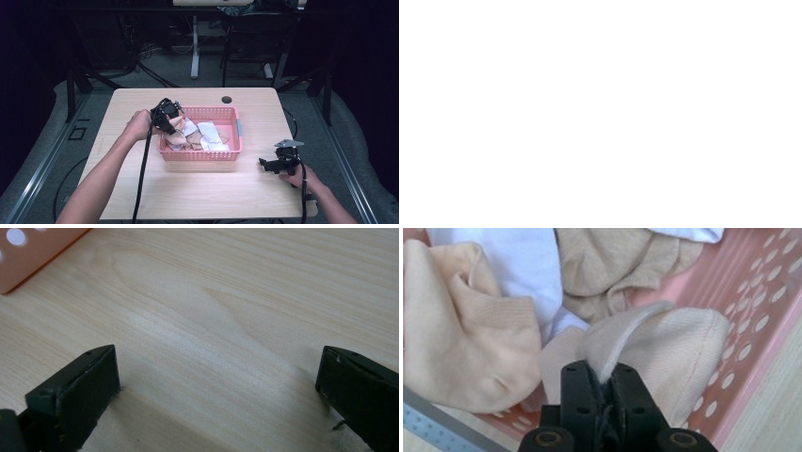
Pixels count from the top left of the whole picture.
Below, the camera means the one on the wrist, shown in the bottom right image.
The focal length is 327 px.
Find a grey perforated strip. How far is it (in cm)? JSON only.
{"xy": [436, 429], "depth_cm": 14.7}
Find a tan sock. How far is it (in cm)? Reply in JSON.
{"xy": [610, 263], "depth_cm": 19.9}
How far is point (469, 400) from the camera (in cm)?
17.0
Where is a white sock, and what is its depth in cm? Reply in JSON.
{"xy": [508, 250], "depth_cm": 20.2}
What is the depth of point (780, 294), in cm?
14.8
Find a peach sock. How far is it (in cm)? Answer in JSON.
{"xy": [463, 342], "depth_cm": 18.1}
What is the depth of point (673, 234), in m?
0.196
